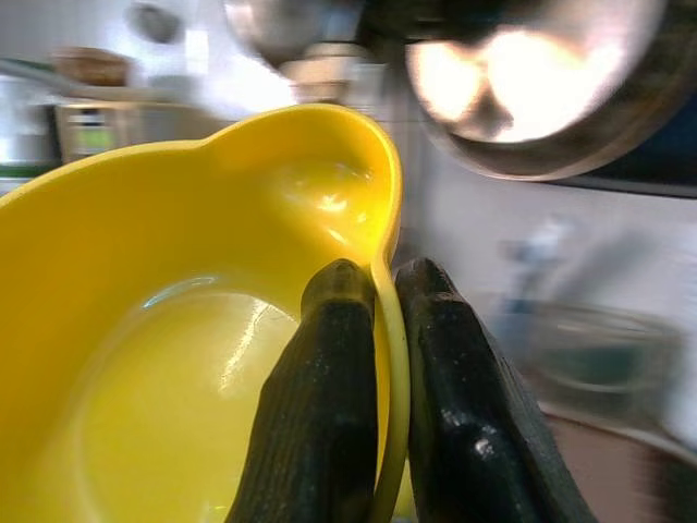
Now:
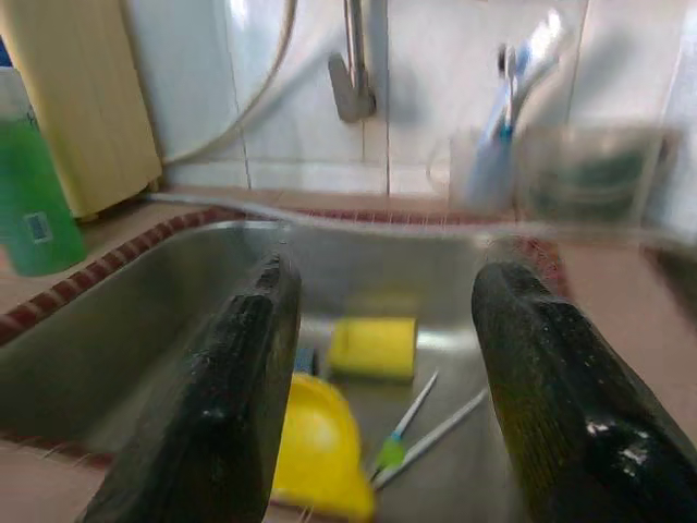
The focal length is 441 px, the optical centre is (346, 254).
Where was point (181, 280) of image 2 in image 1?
hidden
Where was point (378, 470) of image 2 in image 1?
out of view
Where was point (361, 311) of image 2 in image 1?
hidden
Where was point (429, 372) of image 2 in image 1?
out of view
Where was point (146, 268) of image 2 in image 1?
hidden
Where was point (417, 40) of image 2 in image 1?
[456, 212]
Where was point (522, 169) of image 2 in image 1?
[533, 347]
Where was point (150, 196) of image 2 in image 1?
hidden
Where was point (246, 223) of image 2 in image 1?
hidden
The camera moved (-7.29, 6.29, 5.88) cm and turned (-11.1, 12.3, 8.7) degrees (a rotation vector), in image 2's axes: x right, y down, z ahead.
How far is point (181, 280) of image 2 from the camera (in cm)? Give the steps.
In image 1: hidden, so can't triangulate
Depth ≈ 49.7 cm
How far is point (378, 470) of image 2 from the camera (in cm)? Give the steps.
In image 1: out of view, so can't triangulate
Depth ≈ 37.4 cm
